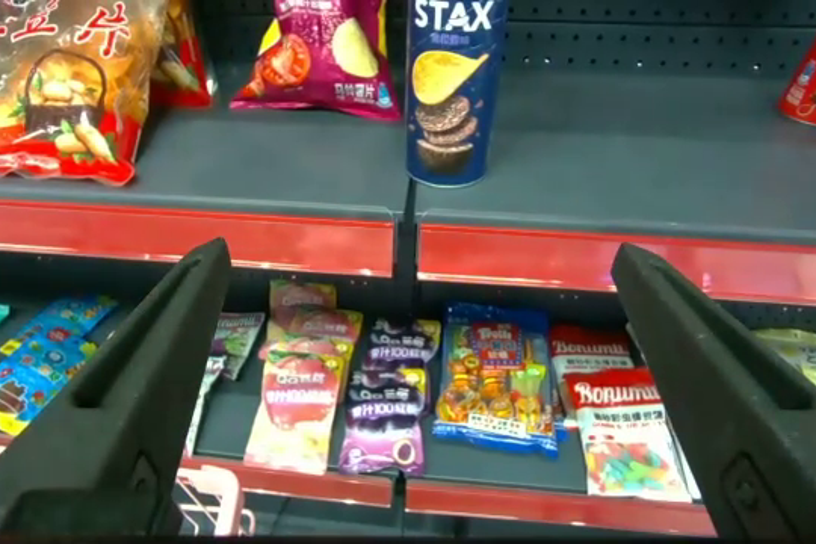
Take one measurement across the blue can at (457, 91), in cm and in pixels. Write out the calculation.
Physical size ~ 6.2 cm
Endpoints: (407, 86), (495, 95)
Size in the image = sqrt((495 - 407)**2 + (95 - 86)**2) = 88 px
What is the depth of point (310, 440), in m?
0.66
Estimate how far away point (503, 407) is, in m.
0.67
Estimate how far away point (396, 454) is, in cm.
64.2
